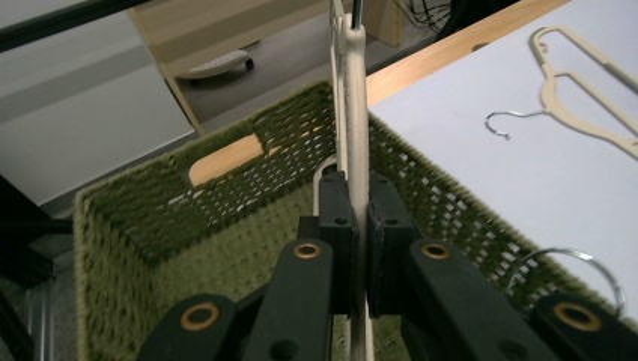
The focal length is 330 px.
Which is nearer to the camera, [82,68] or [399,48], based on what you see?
[82,68]

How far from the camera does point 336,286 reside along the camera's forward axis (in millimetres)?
82

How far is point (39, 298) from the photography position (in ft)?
3.489

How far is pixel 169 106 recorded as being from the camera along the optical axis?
1.241 meters

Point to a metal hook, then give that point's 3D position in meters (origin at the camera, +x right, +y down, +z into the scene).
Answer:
(586, 257), at (0.210, 0.061, 0.253)

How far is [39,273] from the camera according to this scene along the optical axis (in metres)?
1.084

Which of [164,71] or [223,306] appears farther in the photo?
[164,71]

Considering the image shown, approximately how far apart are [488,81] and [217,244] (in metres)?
0.374

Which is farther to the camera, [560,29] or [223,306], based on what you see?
[560,29]

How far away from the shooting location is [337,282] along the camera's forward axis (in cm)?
8.2

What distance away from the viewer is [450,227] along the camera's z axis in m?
0.289

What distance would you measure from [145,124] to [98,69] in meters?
0.228

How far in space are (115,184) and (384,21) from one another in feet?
5.644

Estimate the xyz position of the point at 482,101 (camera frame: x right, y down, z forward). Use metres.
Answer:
(0.195, -0.093, 0.385)

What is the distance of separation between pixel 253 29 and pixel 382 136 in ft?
3.971

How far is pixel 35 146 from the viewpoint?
105.5 cm

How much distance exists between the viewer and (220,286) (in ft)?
1.094

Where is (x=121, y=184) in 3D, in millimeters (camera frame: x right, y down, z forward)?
(-187, 4, 308)
